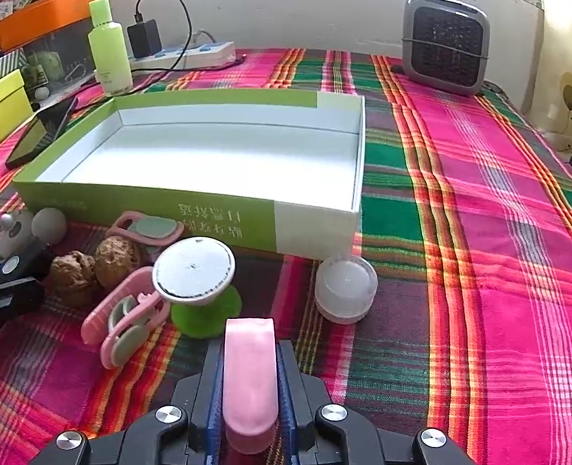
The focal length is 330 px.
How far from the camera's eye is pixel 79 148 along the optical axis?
24.7 cm

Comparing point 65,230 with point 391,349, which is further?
point 65,230

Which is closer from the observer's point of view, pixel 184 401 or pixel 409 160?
pixel 184 401

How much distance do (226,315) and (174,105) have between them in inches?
8.82

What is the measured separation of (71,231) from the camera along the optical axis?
0.620 ft

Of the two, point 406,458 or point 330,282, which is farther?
point 330,282

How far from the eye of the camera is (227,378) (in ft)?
0.317

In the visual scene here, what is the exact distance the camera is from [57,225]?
0.174 meters

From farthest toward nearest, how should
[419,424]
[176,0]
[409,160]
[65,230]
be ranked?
[176,0], [409,160], [65,230], [419,424]

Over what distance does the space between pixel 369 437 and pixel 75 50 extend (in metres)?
0.782

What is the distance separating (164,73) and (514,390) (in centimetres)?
55.7

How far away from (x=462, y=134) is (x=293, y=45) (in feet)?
1.447

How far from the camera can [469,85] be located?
356 millimetres

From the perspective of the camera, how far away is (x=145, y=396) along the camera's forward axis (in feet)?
0.374

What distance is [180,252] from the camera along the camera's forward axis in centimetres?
13.1

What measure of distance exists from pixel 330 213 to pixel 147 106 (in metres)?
0.235

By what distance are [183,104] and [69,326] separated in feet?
0.715

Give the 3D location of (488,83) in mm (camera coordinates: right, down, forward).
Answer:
(362, -270, 450)

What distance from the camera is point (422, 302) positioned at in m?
0.148

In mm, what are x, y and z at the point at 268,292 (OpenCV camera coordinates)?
(-8, 29, 154)

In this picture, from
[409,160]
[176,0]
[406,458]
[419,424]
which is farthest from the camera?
[176,0]

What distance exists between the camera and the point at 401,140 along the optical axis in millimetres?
262

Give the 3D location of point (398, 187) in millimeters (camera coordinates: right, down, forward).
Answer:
(77, -31, 212)
